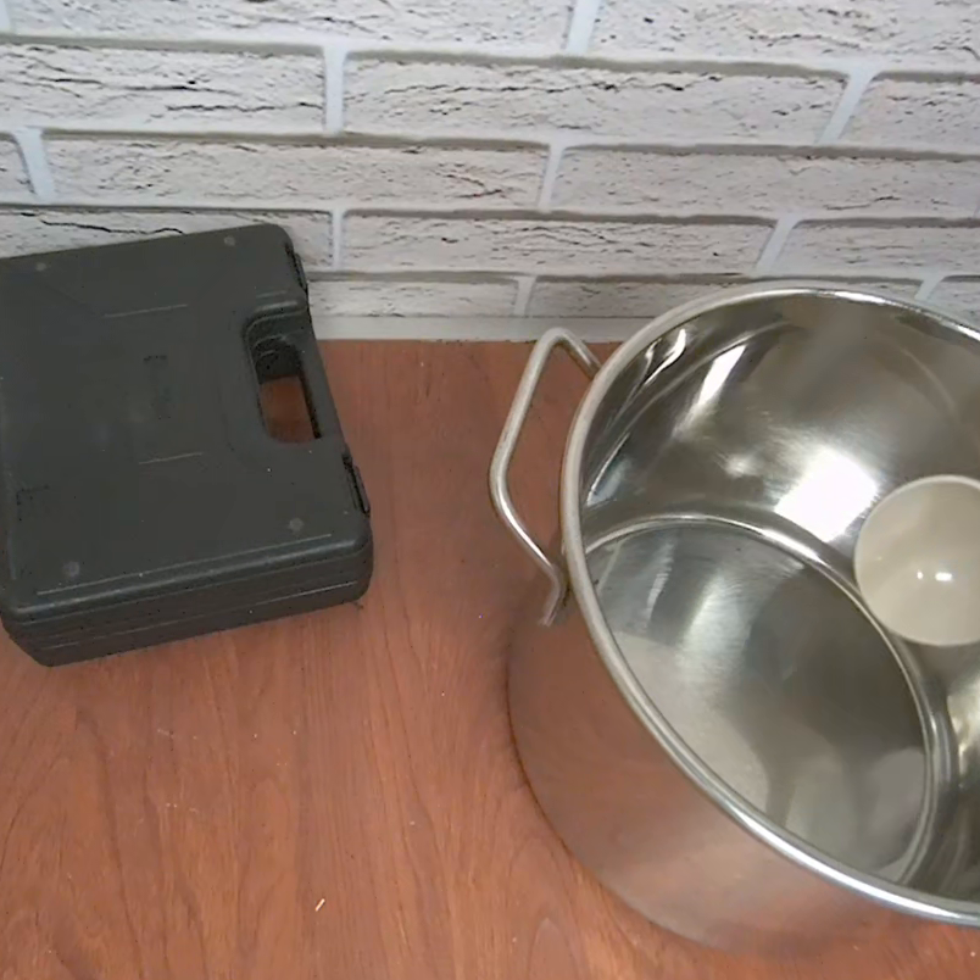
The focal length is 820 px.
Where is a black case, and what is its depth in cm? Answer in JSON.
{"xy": [176, 525], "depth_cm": 41.3}
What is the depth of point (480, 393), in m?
0.548
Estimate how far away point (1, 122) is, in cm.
45.7
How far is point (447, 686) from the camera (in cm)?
45.4
